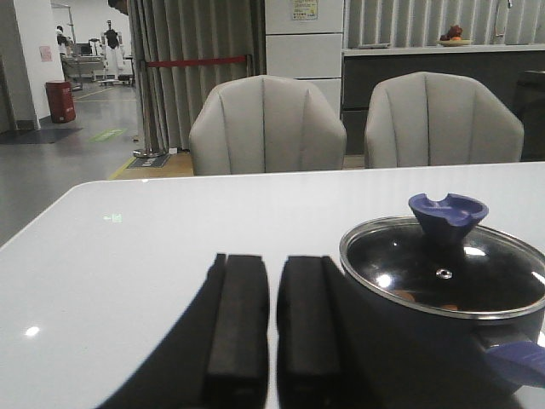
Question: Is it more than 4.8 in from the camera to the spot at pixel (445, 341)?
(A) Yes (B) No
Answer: A

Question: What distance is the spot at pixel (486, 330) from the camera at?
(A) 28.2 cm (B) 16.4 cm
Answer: A

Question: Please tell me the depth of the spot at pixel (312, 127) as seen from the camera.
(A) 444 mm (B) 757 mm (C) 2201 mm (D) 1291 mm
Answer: D

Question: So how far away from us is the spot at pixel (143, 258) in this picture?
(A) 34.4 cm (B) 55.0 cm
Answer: B

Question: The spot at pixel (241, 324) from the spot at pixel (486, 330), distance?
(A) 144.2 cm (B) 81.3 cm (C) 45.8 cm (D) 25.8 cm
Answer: D

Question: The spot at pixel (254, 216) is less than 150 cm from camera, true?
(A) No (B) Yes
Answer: B

